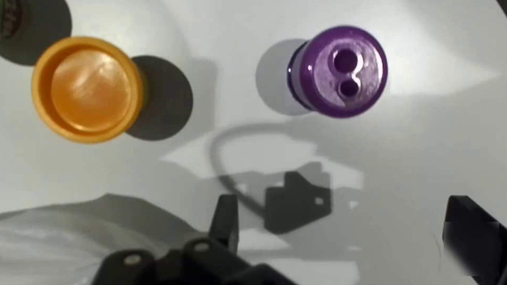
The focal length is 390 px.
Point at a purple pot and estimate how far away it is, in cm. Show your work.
Location: (337, 70)
Opposite edges: (314, 37), (364, 111)
Apparent span = √((364 - 314)² + (111 - 37)²) = 89 px
True span ≈ 4.4 cm
Distance from the camera = focal length · true span / apparent span = 390 · 4.4 / 89 = 19.3 cm
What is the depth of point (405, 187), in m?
0.27
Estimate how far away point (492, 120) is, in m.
0.26
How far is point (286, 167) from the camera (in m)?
0.26
